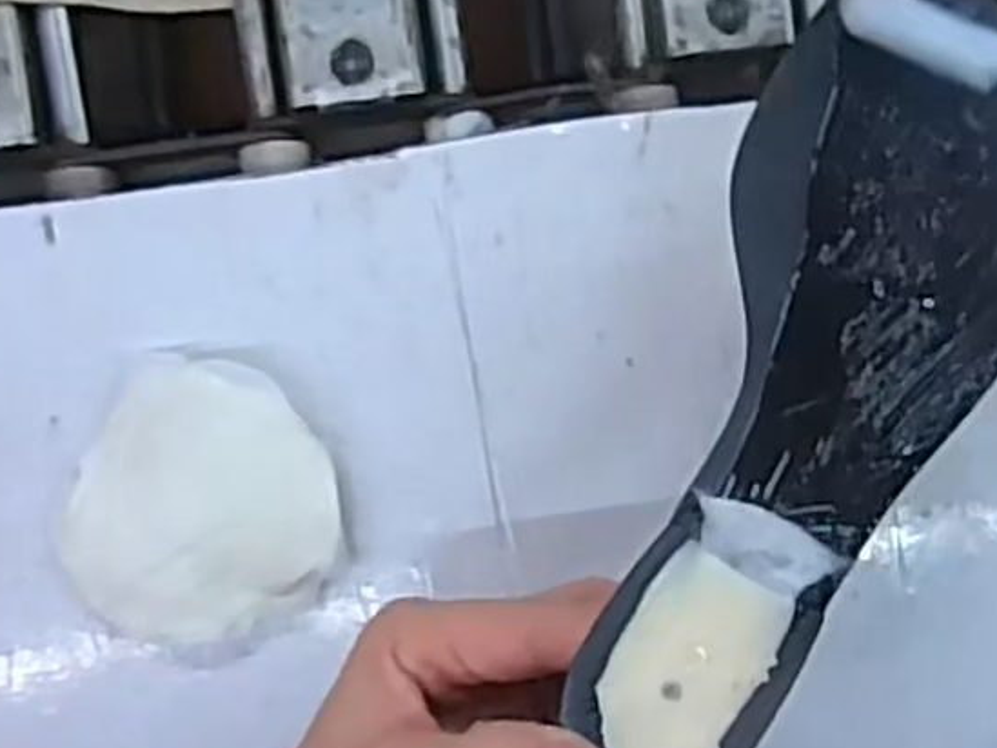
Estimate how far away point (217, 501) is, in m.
0.392
